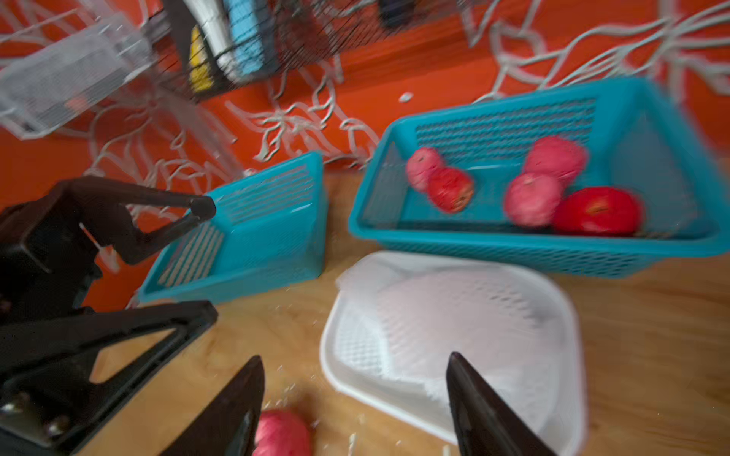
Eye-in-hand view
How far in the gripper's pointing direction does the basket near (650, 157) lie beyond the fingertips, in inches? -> 8.7 inches
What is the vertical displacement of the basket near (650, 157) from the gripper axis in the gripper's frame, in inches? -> 0.9 inches up
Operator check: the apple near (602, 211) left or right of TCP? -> right
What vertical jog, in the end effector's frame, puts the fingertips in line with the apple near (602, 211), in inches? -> 1.0 inches down
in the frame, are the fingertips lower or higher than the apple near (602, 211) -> lower
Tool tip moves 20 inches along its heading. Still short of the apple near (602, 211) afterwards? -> no
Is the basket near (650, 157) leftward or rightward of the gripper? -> right
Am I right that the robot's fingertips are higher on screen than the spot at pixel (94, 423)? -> yes
